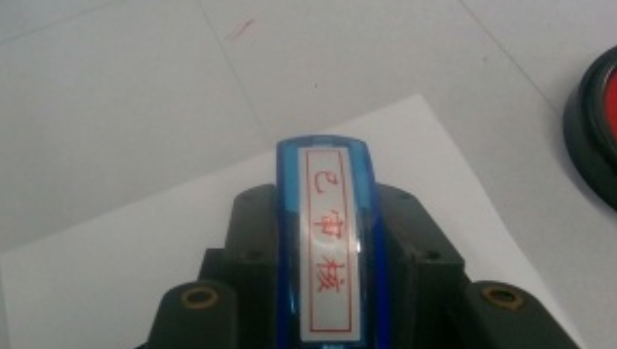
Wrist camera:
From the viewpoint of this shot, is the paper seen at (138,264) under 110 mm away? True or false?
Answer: False.
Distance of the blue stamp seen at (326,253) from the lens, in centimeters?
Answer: 8.6 cm.
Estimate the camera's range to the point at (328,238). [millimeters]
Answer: 88 mm.
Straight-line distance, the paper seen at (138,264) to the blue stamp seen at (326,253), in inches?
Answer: 3.1 in.
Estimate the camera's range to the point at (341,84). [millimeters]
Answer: 170 mm.
